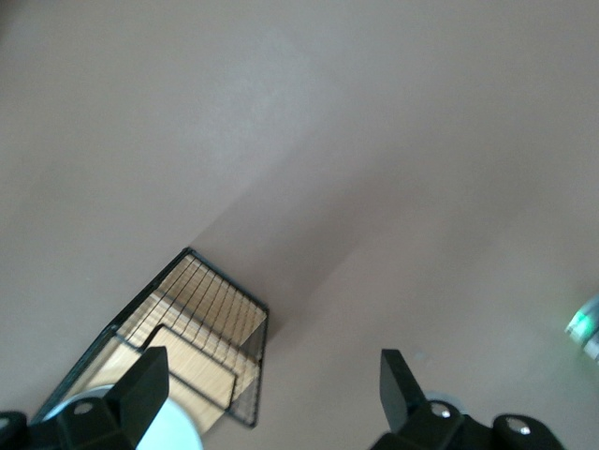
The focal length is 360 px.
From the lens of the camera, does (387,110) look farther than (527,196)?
No

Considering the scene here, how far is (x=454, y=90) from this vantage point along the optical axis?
0.501m

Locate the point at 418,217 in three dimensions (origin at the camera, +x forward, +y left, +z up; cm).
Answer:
(54.2, -17.5, 1.3)

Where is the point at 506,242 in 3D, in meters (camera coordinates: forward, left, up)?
(0.557, -0.317, -0.025)

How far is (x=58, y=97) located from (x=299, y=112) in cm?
32.5

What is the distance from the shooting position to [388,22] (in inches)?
18.77

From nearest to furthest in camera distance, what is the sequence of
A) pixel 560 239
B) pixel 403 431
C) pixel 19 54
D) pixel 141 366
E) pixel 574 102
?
1. pixel 403 431
2. pixel 141 366
3. pixel 19 54
4. pixel 574 102
5. pixel 560 239

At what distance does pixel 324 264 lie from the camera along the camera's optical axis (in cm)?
55.3

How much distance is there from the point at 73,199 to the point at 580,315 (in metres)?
0.813

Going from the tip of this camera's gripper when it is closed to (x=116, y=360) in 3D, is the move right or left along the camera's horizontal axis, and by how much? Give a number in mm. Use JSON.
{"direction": "left", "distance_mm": 195}

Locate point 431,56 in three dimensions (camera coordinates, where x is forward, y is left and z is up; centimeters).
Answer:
(48.9, -17.7, 23.1)

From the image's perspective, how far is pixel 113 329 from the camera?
0.983ft

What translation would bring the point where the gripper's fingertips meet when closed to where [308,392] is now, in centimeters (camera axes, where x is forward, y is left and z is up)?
(44.1, -2.2, -21.8)

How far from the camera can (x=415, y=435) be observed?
3.70 inches

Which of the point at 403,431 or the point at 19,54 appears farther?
the point at 19,54

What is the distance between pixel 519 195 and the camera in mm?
541

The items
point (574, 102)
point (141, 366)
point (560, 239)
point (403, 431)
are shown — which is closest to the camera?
point (403, 431)

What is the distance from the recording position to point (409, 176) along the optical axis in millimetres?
527

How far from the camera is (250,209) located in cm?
52.9

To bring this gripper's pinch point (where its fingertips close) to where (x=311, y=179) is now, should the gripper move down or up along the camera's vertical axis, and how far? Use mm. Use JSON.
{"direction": "up", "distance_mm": 127}

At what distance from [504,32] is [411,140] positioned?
186 mm

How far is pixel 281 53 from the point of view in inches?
18.94

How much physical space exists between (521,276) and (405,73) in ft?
1.192

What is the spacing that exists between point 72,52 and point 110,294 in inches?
13.43

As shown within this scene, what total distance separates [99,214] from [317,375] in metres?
0.421

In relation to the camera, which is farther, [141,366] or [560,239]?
[560,239]

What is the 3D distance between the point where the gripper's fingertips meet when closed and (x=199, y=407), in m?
0.313
